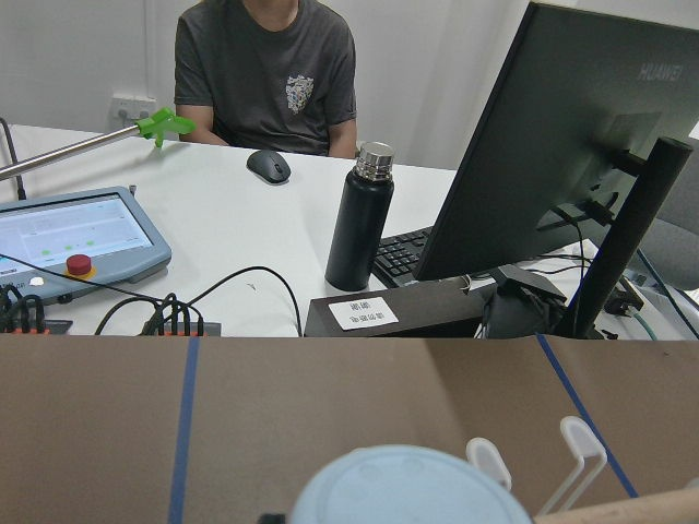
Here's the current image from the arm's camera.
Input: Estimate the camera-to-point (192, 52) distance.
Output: 121.2 cm
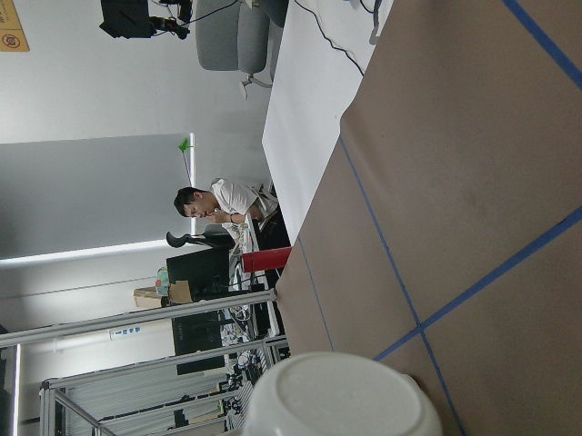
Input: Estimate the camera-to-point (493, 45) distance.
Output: 44.8 cm
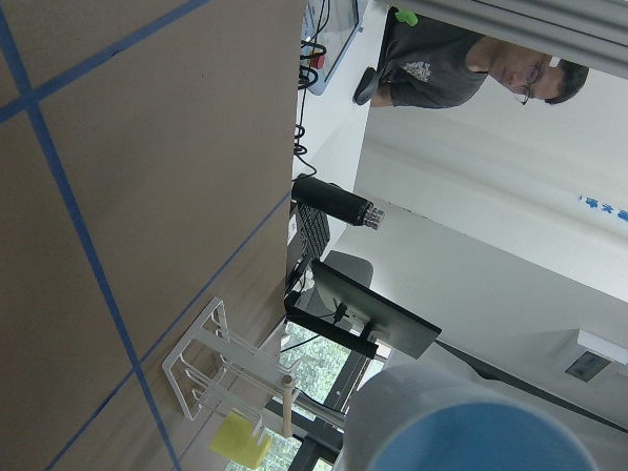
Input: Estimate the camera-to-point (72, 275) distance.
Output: 44.4 cm
